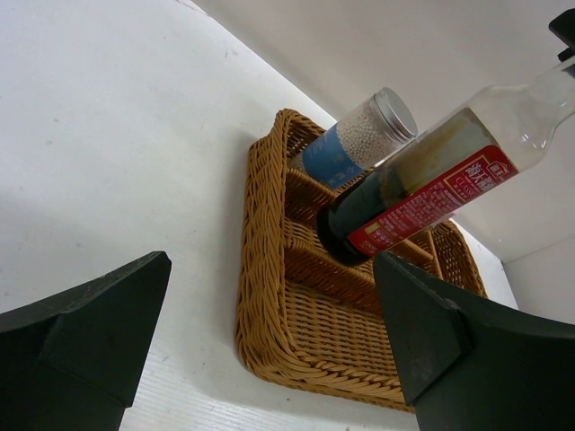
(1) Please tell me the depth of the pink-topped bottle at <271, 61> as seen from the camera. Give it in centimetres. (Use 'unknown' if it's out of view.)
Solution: unknown
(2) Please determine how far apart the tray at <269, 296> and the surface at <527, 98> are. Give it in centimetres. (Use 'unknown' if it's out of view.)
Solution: 22.4 cm
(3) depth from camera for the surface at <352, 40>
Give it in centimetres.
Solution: 56.2 cm
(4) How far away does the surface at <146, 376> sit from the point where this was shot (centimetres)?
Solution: 22.8 cm
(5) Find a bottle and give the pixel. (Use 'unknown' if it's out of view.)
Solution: <431, 189>
